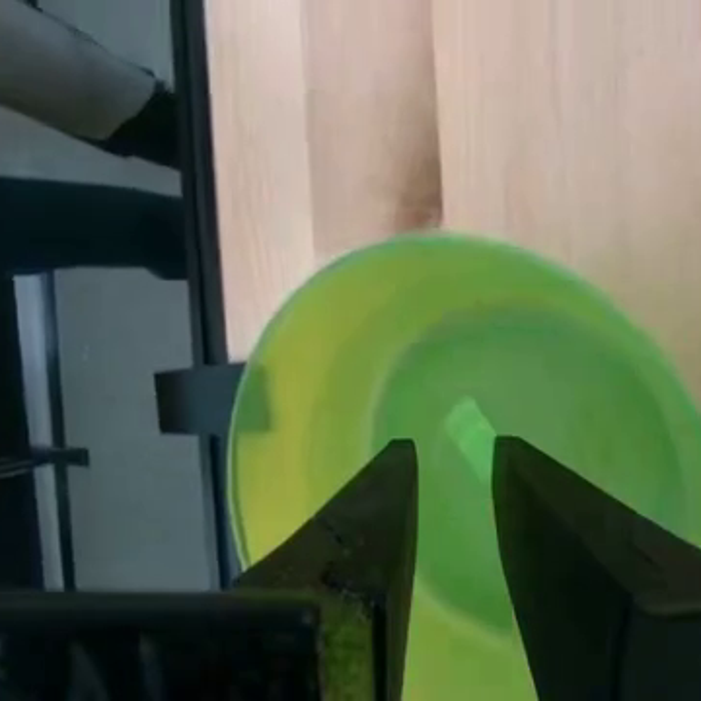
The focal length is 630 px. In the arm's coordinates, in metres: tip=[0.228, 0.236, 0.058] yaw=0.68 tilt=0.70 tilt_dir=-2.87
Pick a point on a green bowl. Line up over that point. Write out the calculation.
Green bowl: pixel (485, 390)
Where the gripper would land: (571, 414)
Error right in the image ~ -0.022 m
Error up in the image ~ 0.003 m
Image right, in the arm's axes = (cos(yaw), sin(yaw)) = (cos(0.68), sin(0.68)) = (0.778, 0.629)
Image up, in the arm's axes = (-sin(yaw), cos(yaw)) = (-0.629, 0.778)
Move = error right * image right + error up * image up = -0.022 * (0.778, 0.629) + 0.003 * (-0.629, 0.778) = (-0.019, -0.012) m
New position = tip + move = (0.228, 0.236) + (-0.019, -0.012) = (0.209, 0.224) m
Distance to move = sqrt((-0.019)**2 + (-0.012)**2) = 0.022 m
Lined up before the move (within 0.02 m)? 0.022 >= 0.02, so no
